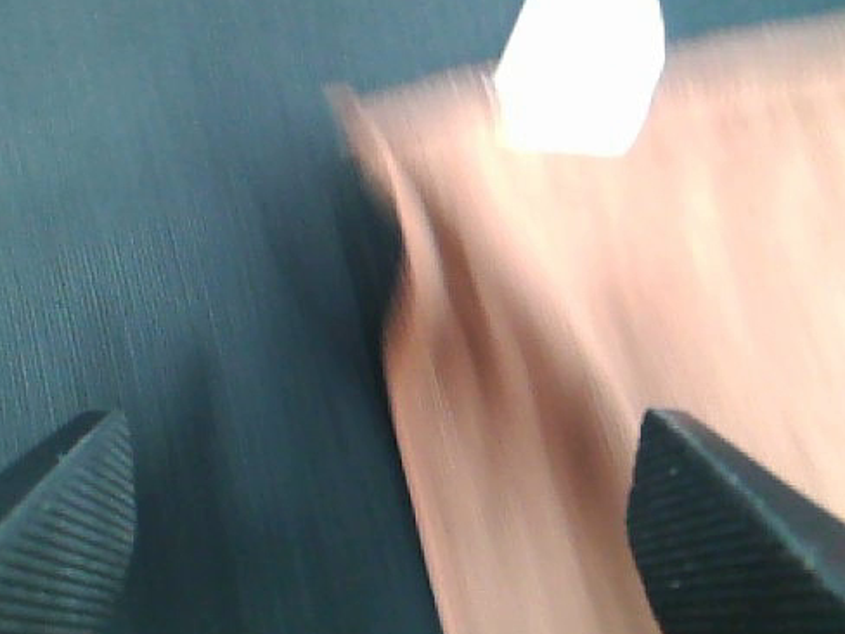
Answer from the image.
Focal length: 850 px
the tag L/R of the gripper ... right
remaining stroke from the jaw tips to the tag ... 121 mm
